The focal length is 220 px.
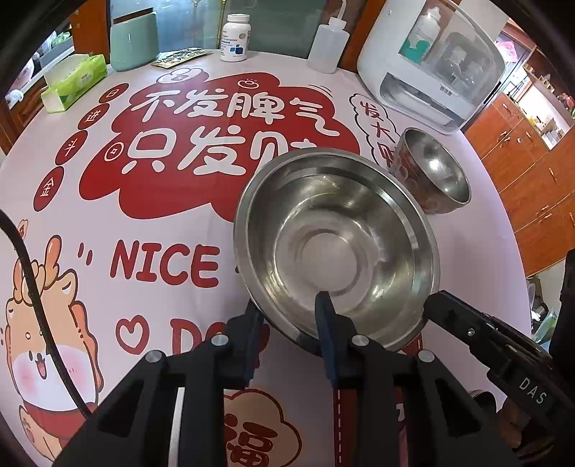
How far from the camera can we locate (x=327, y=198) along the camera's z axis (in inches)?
7.05

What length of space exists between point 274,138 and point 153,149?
133 mm

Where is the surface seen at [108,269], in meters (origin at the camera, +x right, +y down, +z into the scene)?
(-0.143, 0.020, 0.134)

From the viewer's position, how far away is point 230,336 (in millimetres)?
84

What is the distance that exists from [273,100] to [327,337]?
0.297 m

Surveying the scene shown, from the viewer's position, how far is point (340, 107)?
11.36 inches

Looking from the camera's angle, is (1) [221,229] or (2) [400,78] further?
(2) [400,78]

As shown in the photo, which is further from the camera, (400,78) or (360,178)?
(400,78)

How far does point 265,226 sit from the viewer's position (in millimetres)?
152

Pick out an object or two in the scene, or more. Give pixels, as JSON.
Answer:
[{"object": "white appliance", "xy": [431, 65]}]

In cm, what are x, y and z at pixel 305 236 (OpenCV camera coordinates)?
(1.6, -0.6, 17.8)

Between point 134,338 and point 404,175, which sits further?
point 404,175

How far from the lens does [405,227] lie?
0.543 ft

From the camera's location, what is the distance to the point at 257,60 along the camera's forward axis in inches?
12.48

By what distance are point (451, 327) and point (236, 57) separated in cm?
47.9

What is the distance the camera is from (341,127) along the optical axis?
26.3cm

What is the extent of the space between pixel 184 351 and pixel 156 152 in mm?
190

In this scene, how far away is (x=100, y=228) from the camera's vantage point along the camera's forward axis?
14.4cm
